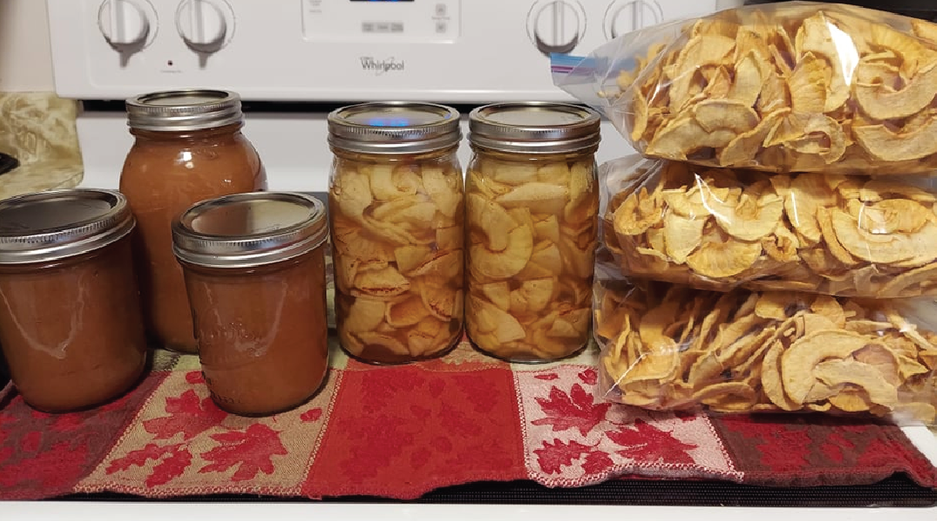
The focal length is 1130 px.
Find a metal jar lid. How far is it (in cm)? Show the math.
Position in the image: (249, 229)
Edges: (173, 239), (324, 220)
Span in pixels = √((324 − 173)² + (239 − 220)²) = 152 px
Real span ≈ 9.2 cm
Depth = focal length × real span / span in pixels = 1130 × 9.2 / 152 = 68.4 cm
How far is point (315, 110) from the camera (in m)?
0.934
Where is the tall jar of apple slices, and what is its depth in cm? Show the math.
Position in the image: (397, 229)
Edges: (394, 102), (401, 363)
Span in pixels = √((401 − 394)² + (363 − 102)²) = 261 px
Real span ≈ 16.9 cm
Depth = focal length × real span / span in pixels = 1130 × 16.9 / 261 = 73.2 cm
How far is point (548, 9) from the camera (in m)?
0.870
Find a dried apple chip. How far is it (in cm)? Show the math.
Position in the image: (724, 258)
Edges: (687, 263), (761, 251)
Span in pixels = √((761 − 687)² + (263 − 251)²) = 75 px
Real span ≈ 4.3 cm
Depth = focal length × real span / span in pixels = 1130 × 4.3 / 75 = 64.8 cm
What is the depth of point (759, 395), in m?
0.667
